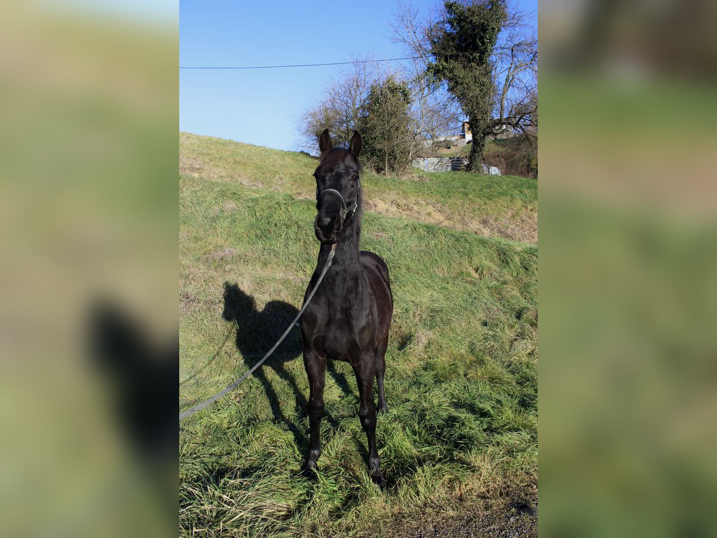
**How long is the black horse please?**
2.00 metres, roughly.

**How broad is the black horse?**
Something like 0.49 metres.

